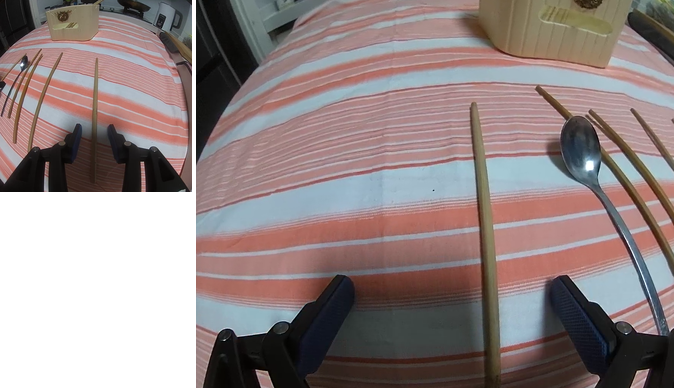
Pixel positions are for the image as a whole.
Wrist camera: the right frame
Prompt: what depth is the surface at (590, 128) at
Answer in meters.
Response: Around 0.126 meters.

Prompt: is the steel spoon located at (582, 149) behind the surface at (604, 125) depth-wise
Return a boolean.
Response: False

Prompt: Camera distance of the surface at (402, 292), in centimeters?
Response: Around 10.8 centimeters.

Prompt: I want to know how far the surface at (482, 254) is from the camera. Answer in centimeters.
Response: Around 11.5 centimeters.

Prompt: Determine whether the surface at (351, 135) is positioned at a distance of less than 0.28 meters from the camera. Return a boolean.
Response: True

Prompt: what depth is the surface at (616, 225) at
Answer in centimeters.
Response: Around 11.4 centimeters.

